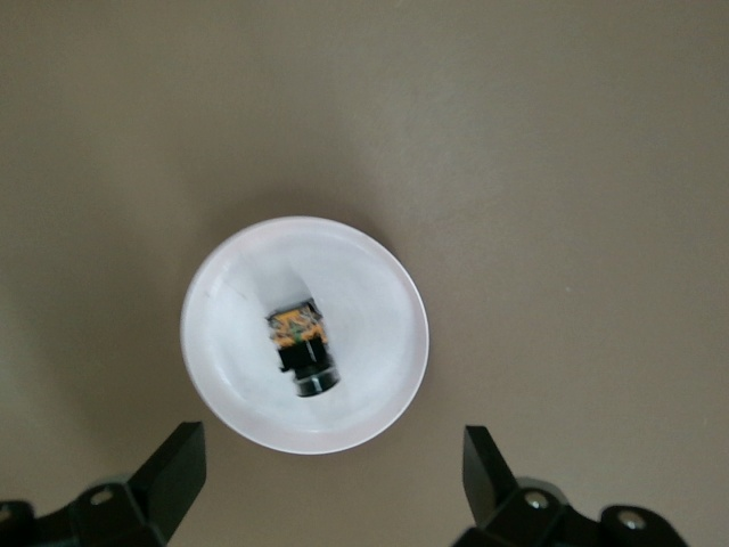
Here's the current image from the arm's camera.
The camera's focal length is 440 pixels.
Input: Can you tell how far the spot at pixel (359, 466) is from the camera? In centimetres, please. Answer in JSON.
Output: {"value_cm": 36.4}
Input: i need the depth for the spot at pixel (121, 465)
In centimetres, please. Answer in JSON.
Output: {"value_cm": 37.1}
Input: depth of the spot at pixel (201, 164)
In centimetres, please. Answer in JSON.
Output: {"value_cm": 32.4}
